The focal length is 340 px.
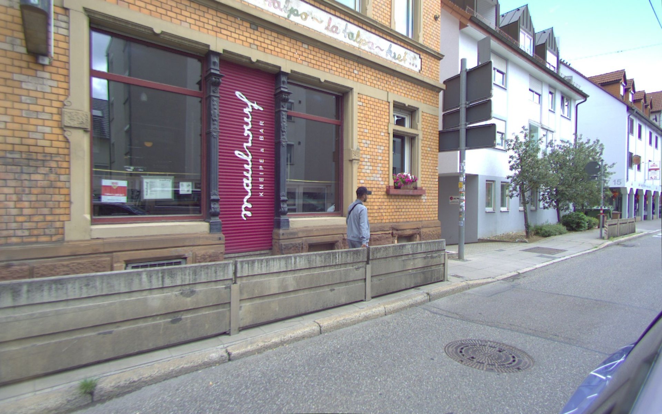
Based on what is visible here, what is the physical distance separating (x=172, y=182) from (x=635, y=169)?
37.0m

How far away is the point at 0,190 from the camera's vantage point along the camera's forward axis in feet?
12.6

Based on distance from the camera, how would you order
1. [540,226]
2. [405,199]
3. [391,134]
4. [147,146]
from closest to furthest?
[405,199]
[391,134]
[147,146]
[540,226]

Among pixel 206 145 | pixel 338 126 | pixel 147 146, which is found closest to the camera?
pixel 206 145

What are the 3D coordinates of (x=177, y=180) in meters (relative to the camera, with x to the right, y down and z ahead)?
(-2.42, -0.34, 5.54)

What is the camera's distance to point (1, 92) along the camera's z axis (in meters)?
3.83

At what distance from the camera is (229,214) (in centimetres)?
577

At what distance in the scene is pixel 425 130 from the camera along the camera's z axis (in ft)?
29.3

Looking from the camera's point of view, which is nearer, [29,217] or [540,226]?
[29,217]

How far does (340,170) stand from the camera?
7.42 m

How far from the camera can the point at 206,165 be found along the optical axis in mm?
5527

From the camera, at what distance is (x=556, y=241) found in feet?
44.4

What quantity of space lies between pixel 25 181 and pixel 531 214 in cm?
2038

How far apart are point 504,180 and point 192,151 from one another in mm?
14934

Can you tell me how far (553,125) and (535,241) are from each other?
10215 mm

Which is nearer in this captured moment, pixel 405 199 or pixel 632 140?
pixel 405 199

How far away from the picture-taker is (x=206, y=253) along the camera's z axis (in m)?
5.22

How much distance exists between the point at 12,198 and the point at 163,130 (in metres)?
7.59

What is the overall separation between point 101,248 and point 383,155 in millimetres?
5723

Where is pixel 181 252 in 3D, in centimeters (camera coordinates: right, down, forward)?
(-212, 70, 501)

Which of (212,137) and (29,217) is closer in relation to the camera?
(29,217)

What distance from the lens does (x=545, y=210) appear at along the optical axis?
19686mm

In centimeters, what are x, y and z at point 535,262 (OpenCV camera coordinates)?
(549, 149, 898)
